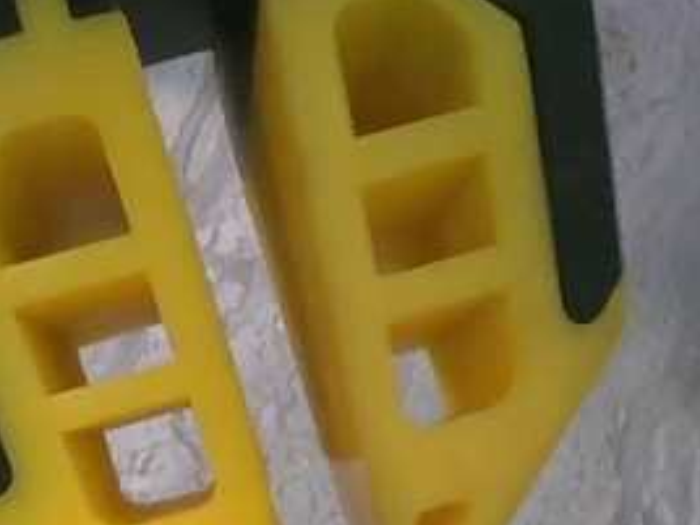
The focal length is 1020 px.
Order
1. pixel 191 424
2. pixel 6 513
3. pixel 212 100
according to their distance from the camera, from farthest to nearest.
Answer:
1. pixel 212 100
2. pixel 191 424
3. pixel 6 513

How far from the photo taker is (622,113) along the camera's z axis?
343 mm

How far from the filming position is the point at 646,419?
28.4 cm

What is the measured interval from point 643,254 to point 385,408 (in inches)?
9.58

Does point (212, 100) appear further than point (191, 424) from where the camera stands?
Yes

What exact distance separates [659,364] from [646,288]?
0.025m

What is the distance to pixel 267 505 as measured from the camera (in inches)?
3.34

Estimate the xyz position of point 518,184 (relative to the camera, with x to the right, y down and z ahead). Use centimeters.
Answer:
(1.4, -0.6, 8.6)

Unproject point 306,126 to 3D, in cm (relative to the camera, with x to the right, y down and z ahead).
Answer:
(-0.3, -1.0, 8.1)

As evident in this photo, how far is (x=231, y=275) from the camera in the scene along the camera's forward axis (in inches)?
11.75

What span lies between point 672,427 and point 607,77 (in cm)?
12.6

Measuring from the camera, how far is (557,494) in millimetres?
269

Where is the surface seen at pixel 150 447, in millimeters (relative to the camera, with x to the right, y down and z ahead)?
(-53, 50, 267)

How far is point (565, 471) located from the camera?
0.896 feet

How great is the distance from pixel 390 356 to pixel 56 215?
0.032 meters

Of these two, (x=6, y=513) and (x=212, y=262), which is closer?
(x=6, y=513)

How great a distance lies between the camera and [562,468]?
10.77 inches

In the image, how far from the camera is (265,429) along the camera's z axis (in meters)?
0.273

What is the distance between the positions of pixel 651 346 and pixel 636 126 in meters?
0.081

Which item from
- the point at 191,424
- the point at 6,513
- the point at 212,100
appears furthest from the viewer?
the point at 212,100

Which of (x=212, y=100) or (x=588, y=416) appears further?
(x=212, y=100)

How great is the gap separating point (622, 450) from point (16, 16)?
235 millimetres

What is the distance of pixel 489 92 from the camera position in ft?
0.277
